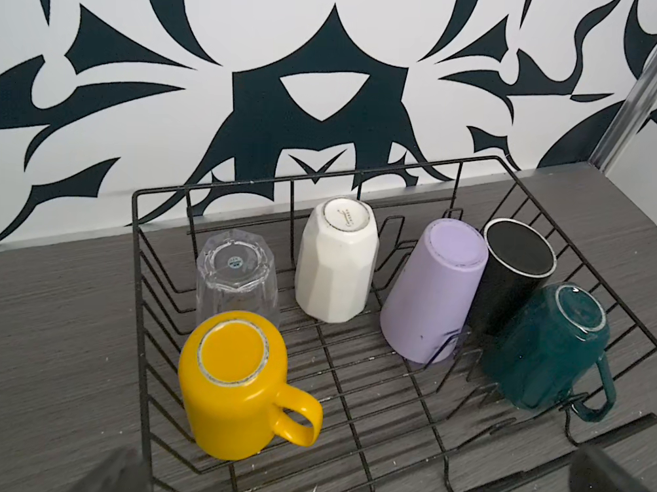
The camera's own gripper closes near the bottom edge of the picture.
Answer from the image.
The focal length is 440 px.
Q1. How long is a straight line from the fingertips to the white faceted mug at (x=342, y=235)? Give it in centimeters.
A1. 30.9 centimeters

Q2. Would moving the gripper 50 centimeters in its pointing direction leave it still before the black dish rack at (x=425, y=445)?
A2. no

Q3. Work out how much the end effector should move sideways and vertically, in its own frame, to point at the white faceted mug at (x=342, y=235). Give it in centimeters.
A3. left by 0.5 centimeters, down by 9.9 centimeters

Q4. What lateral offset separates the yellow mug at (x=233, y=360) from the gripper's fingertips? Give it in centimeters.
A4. left by 8.3 centimeters

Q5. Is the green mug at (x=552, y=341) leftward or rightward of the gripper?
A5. right

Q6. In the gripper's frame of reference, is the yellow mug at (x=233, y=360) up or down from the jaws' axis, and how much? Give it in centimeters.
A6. down by 13.5 centimeters

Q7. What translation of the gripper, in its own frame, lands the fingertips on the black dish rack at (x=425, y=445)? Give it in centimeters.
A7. right by 7.5 centimeters, down by 28.1 centimeters, forward by 22.8 centimeters

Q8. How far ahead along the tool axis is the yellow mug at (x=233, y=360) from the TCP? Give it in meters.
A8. 0.179 meters

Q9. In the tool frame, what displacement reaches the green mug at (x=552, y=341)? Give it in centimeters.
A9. right by 17.9 centimeters, down by 17.0 centimeters, forward by 23.9 centimeters

